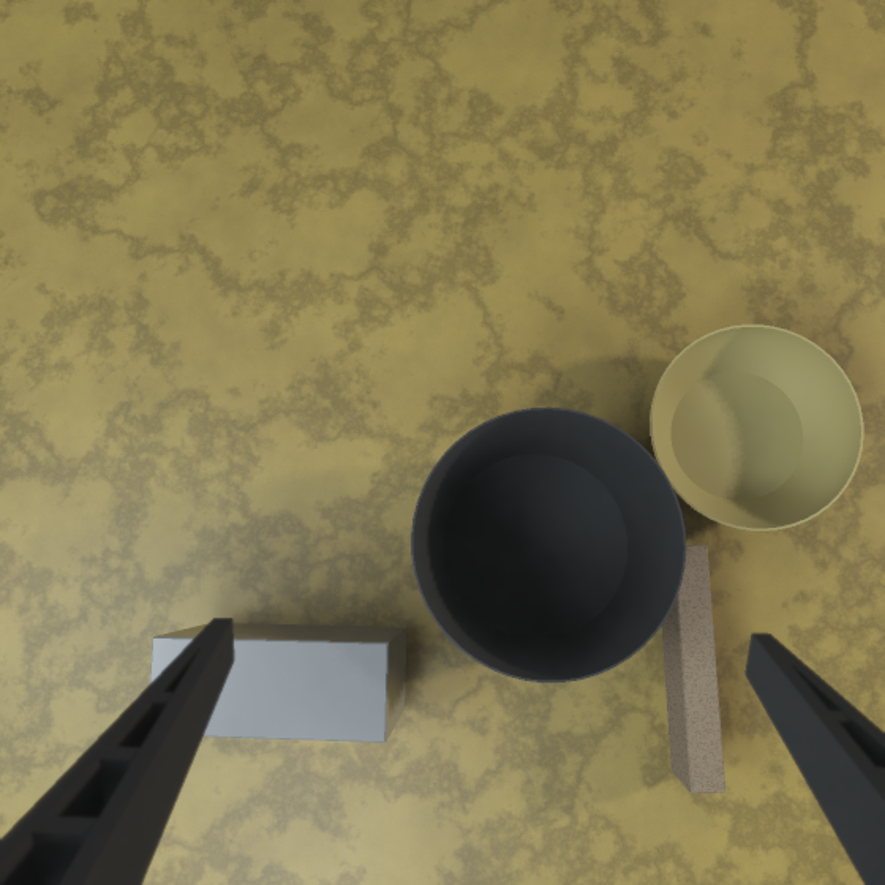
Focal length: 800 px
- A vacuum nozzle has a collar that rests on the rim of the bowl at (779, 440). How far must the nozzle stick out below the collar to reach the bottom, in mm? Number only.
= 39
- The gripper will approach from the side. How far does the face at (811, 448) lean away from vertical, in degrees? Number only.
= 39
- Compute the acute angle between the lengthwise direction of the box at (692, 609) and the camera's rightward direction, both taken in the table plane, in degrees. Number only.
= 88
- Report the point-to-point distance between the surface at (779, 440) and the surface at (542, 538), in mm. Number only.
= 170
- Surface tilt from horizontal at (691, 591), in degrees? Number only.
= 0
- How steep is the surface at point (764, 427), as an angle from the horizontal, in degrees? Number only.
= 0
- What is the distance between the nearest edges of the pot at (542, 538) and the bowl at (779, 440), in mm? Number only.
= 20
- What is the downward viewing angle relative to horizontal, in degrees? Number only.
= 81
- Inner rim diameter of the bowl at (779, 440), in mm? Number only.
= 126
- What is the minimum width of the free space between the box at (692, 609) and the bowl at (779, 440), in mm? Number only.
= 16
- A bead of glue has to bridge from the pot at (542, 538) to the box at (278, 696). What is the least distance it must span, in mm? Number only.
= 31
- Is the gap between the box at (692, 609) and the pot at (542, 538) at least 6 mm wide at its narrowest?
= Yes
